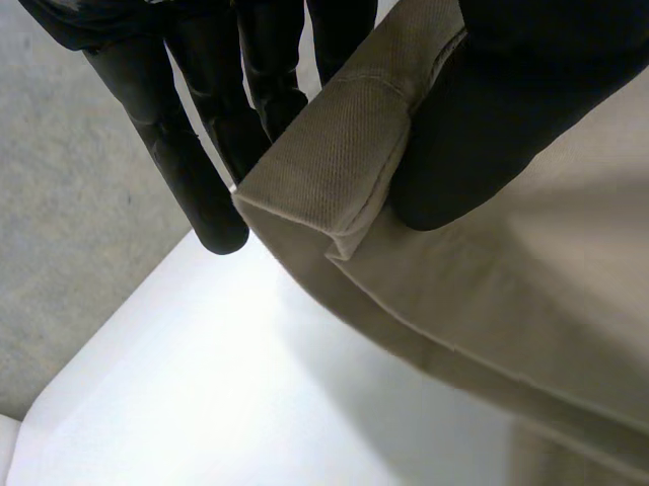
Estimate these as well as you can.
What's the range from the camera to the spot at pixel [360, 337]? No need to be exact.
~26cm.

The spot at pixel [156, 225]: how much farther than the spot at pixel [257, 273]? No need to be exact.
~23cm.

Give an estimate of the distance between the spot at pixel [156, 225] and the spot at pixel [270, 451]. No need to be exact.
~48cm.

Has the spot at pixel [270, 451] got more than 51cm of space between it and the camera? (Y/N)
N.

Okay, the spot at pixel [122, 189] versus the spot at pixel [201, 451]: which one's closer to the camera?
The spot at pixel [201, 451].

distance camera the spot at pixel [143, 169]
No need to be exact.
~60cm.

